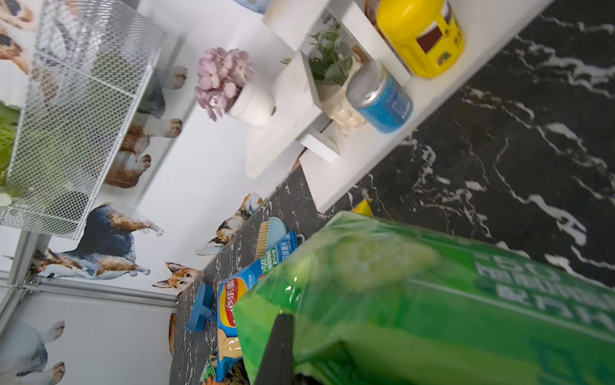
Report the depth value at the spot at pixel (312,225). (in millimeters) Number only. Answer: 483
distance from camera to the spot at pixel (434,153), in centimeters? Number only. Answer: 35.0
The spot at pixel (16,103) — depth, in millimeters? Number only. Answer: 391
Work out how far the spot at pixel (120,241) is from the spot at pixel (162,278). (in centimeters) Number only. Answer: 20.7
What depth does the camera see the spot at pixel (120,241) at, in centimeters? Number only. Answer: 65.7
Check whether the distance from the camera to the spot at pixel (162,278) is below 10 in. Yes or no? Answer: No.
